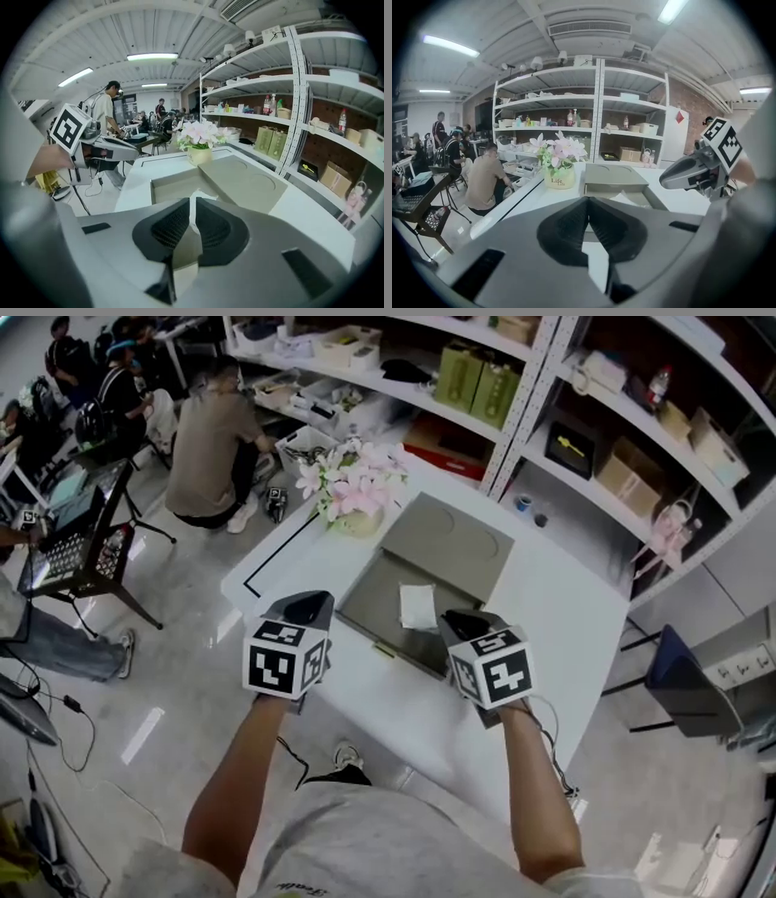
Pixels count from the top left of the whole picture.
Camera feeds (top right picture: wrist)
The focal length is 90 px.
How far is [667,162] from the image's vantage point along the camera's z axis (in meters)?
1.154

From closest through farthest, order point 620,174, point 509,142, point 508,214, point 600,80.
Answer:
point 508,214, point 620,174, point 600,80, point 509,142

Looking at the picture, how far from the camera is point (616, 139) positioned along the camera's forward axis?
171.4 centimetres

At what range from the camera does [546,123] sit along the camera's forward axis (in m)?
1.272

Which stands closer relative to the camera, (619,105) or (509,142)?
(619,105)

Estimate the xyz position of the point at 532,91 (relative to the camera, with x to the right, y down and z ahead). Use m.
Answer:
(-1.156, -1.378, 1.594)

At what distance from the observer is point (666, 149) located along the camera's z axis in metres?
1.112

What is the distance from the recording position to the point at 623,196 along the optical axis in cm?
27.8

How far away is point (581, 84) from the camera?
4.772 ft

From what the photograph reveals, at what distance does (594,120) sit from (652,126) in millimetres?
821

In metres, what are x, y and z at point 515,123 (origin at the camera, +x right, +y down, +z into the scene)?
(-1.185, -0.522, 1.268)

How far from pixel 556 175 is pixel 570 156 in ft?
0.230

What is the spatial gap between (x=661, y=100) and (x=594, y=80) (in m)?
1.112

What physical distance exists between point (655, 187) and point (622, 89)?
5.871 ft

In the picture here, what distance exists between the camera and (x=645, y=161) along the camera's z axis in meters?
1.201

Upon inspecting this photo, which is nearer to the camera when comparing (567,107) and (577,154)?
(577,154)

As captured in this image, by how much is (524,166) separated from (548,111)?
1.200m

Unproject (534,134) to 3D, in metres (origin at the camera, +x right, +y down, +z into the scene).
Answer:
(-1.170, -0.441, 1.878)

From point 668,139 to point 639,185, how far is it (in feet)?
4.482

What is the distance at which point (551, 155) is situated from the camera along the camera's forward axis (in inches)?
9.74

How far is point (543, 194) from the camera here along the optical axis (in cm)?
27.7

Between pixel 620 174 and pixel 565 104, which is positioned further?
pixel 565 104

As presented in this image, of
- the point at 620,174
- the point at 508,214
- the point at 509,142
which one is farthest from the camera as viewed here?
the point at 509,142
